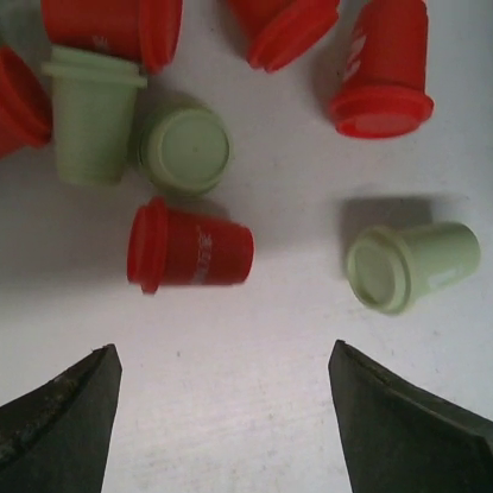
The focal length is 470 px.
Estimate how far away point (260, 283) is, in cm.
20.2
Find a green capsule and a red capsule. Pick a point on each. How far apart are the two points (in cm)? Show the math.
Green capsule: pixel (410, 263), depth ≈ 17.0 cm
Red capsule: pixel (190, 250), depth ≈ 16.6 cm
Offset in the image plane ≈ 8.1 cm
Depth offset = 17.0 − 16.6 = 0.4 cm
Total distance = √(offset in the image plane² + depth offset²) = √(8.1² + 0.4²) = 8.1 cm
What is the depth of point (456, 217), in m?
0.20
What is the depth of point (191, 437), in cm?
21.6
